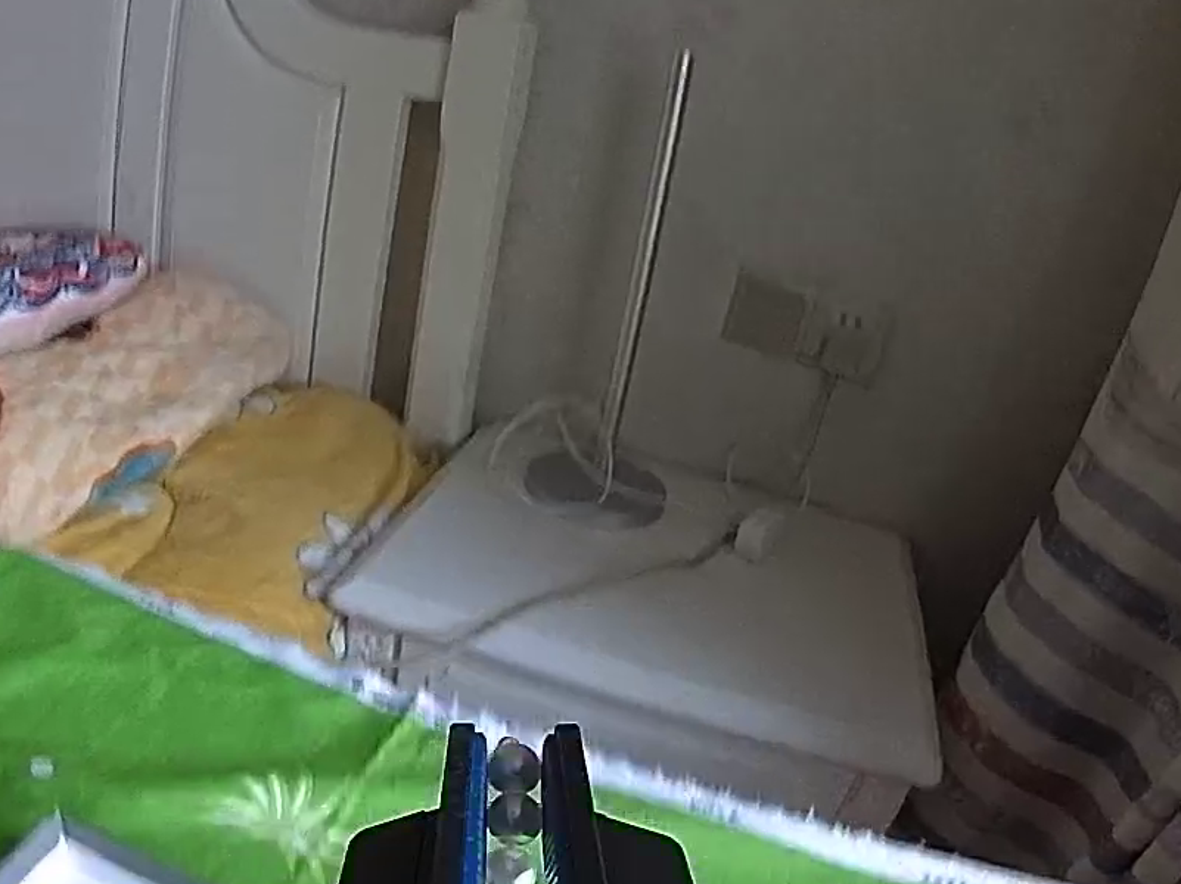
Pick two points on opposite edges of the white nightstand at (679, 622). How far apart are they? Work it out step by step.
Physical size: about 51.3 cm
Opposite edges: (385, 534), (930, 698)
Size in the image = sqrt((930 - 385)^2 + (698 - 534)^2) = 569 px
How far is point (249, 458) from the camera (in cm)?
89.6
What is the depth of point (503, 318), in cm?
101.4
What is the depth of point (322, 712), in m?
0.404
